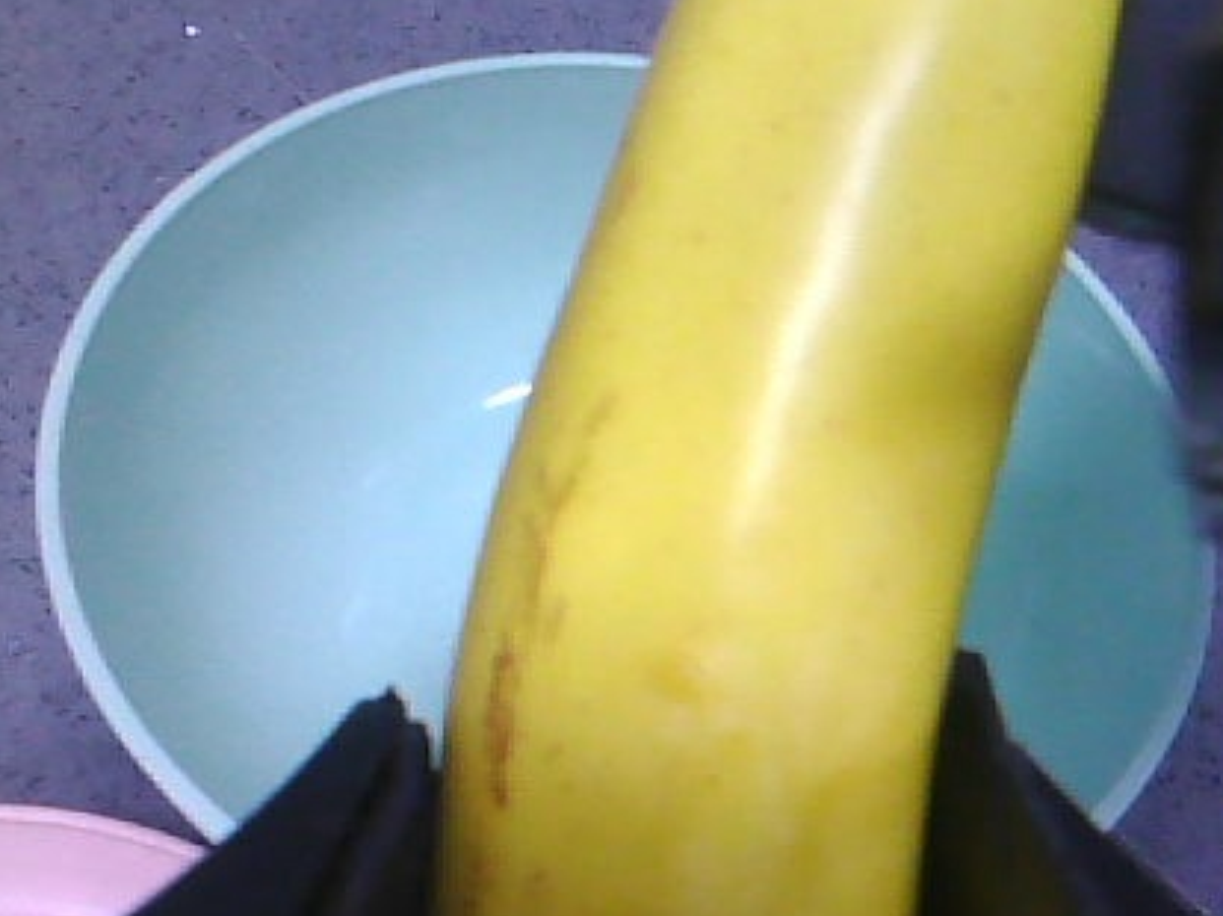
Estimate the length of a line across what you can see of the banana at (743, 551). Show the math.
Physical size ≈ 3.5 cm
Edge pixels: (498, 506), (963, 592)
Size in the image = √((963 - 498)² + (592 - 506)²) = 473 px
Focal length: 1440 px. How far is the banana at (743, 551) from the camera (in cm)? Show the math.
Distance from the camera = focal length · physical size / size in the image = 1440 · 3.5 / 473 = 10.7 cm
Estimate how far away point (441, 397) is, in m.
0.332
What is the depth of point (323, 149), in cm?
28.5
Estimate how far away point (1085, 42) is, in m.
0.110
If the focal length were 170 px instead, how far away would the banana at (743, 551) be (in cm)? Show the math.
Distance from the camera = focal length · physical size / size in the image = 170 · 3.5 / 473 = 1.3 cm
